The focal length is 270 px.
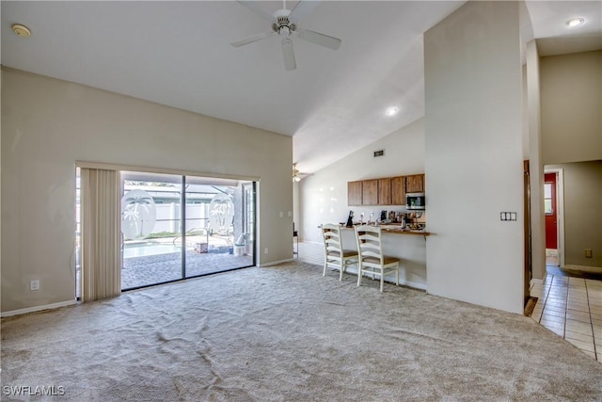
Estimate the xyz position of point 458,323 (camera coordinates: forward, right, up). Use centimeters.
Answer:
(300, 177, -137)

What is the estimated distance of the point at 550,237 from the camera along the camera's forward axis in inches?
275

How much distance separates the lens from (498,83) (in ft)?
11.1

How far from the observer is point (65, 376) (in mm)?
2094

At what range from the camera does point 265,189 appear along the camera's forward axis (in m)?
6.04

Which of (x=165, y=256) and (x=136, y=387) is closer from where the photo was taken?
(x=136, y=387)

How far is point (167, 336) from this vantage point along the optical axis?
2742 mm

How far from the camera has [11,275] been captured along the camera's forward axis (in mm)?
3285

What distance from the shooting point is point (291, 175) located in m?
6.53

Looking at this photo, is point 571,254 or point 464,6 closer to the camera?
point 464,6

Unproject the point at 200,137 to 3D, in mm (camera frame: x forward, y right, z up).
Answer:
(5035, -1888, 1188)

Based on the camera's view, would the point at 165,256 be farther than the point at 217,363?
Yes

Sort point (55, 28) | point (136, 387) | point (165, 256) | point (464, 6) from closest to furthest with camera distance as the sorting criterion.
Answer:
point (136, 387), point (55, 28), point (464, 6), point (165, 256)

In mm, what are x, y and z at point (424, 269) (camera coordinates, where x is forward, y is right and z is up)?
(4227, 1957, -1086)

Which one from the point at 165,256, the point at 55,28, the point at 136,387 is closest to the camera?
the point at 136,387

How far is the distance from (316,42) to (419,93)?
4.01 meters

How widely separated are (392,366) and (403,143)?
264 inches

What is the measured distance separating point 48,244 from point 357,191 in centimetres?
735

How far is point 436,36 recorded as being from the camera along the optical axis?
13.1 feet

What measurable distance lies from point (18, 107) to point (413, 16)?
5.32 m

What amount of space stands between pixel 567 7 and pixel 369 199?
5540mm

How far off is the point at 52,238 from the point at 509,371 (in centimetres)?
522

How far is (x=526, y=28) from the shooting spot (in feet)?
13.9
